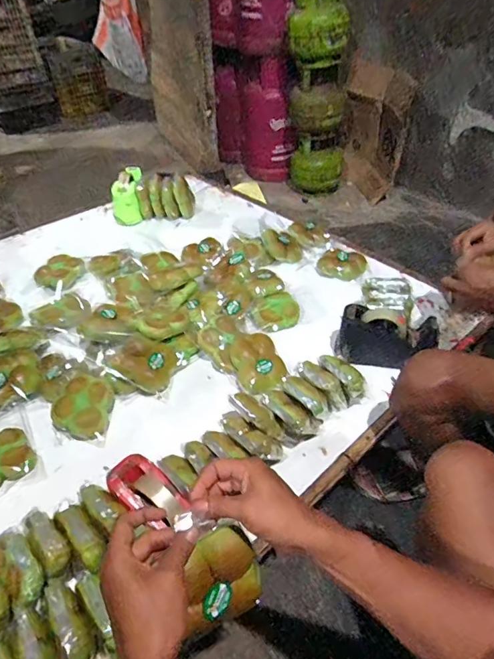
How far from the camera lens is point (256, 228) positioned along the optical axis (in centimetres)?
127.4

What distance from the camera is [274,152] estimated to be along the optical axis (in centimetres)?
227.2

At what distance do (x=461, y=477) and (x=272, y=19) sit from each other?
2051 mm

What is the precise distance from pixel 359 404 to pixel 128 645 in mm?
628

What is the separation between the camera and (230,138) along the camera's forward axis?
2355 mm

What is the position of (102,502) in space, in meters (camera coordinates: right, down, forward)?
(-0.206, 0.248, 0.608)

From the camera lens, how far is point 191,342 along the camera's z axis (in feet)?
3.058

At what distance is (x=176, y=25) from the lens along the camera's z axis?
6.388 feet

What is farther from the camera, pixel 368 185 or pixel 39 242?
pixel 368 185

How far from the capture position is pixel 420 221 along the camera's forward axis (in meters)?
1.991

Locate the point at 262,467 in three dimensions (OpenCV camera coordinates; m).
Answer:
(0.015, 0.139, 0.423)

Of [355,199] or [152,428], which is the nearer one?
[152,428]

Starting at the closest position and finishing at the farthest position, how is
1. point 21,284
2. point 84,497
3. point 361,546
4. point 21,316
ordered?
point 361,546
point 84,497
point 21,316
point 21,284

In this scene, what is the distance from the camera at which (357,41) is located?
201.9 centimetres

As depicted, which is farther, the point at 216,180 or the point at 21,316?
the point at 216,180

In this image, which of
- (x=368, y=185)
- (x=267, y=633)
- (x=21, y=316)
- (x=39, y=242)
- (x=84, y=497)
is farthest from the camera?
(x=368, y=185)

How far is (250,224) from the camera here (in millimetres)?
1310

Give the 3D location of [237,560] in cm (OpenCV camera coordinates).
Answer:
(-1.0, 23.3, 41.8)

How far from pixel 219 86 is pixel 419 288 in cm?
169.4

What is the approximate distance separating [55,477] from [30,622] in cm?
26.7

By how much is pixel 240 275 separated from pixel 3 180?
1657 millimetres

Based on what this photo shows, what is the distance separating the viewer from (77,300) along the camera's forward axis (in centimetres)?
104.0

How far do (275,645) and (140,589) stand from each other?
22.97 inches
